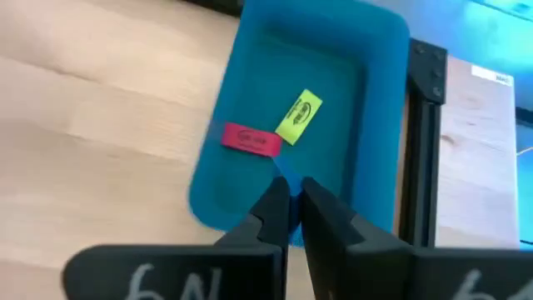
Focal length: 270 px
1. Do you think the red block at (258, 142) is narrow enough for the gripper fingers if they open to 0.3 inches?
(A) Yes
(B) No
B
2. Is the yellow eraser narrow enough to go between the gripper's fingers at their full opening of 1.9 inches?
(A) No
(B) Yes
B
